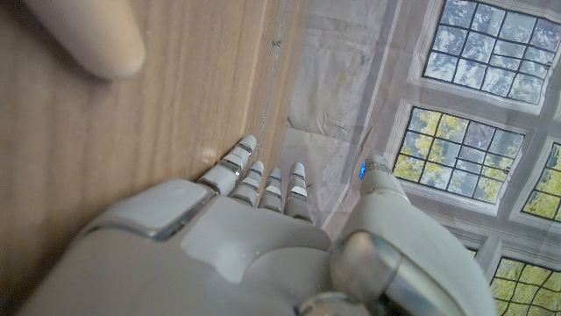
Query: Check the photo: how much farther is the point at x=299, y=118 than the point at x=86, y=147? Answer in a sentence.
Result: The point at x=299, y=118 is 0.458 m farther back.
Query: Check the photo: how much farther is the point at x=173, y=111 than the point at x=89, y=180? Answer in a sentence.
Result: The point at x=173, y=111 is 0.029 m farther back.
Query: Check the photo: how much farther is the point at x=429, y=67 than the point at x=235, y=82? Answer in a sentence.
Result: The point at x=429, y=67 is 0.307 m farther back.
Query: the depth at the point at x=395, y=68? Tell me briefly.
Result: 0.468 m, roughly.
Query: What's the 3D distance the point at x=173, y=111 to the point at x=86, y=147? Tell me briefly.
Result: Roughly 0.038 m.
